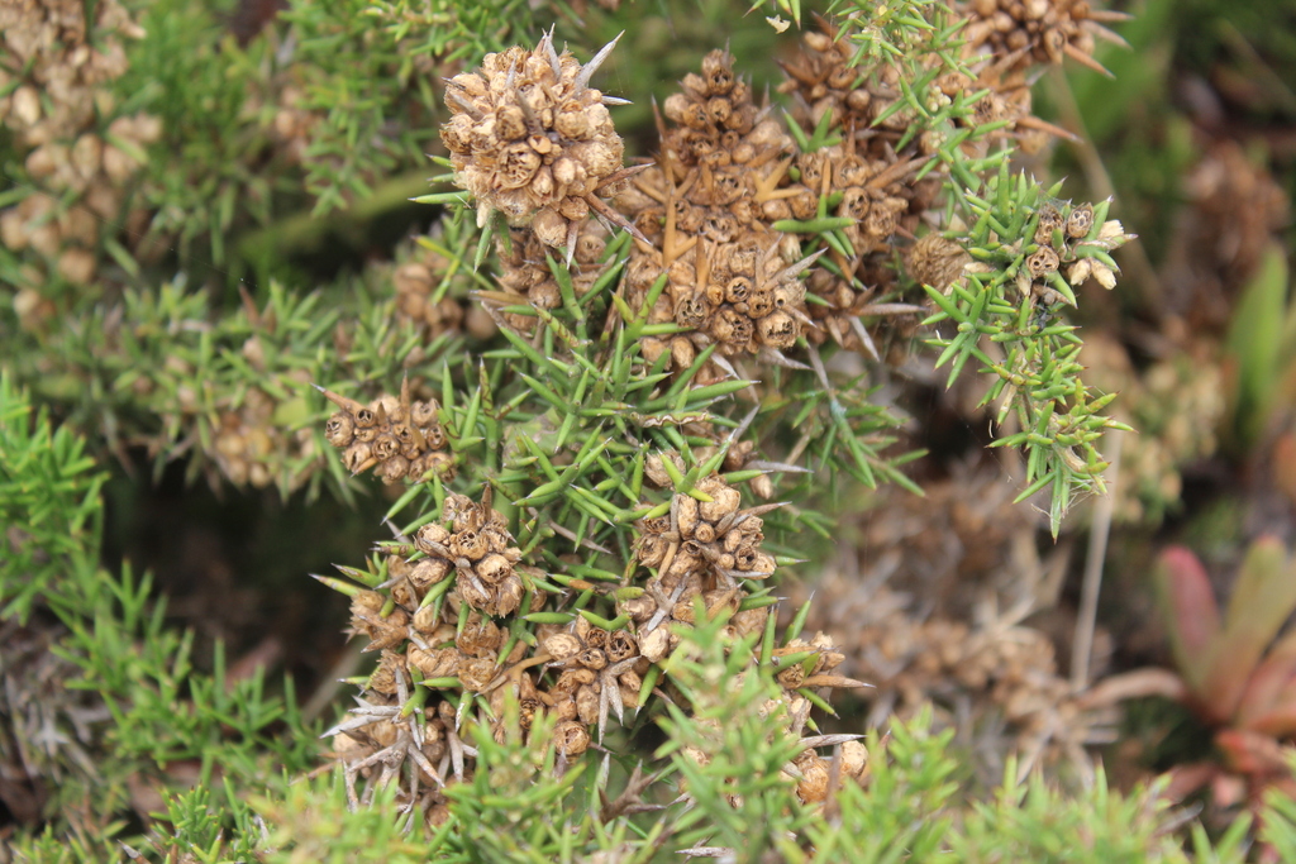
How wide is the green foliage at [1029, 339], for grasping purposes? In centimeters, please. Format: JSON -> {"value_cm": 2.8}
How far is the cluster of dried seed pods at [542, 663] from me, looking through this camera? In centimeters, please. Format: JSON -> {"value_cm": 18.0}
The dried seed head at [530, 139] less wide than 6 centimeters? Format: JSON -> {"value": true}
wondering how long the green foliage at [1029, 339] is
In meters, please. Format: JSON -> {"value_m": 0.050}
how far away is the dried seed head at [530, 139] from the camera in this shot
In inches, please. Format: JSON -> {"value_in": 6.5}
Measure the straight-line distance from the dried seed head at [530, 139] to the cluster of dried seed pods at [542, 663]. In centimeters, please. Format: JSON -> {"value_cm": 7.2}
